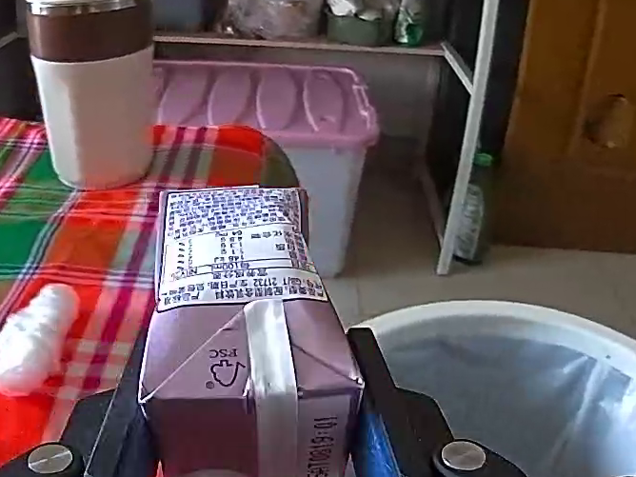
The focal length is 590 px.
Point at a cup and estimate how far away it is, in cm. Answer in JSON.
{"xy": [91, 27], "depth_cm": 34.2}
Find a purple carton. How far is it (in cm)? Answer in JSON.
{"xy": [250, 387], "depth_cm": 8.9}
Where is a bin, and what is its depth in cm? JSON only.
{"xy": [546, 387], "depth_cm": 28.3}
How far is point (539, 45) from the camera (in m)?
1.015
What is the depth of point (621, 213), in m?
1.139
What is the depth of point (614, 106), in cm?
103.5
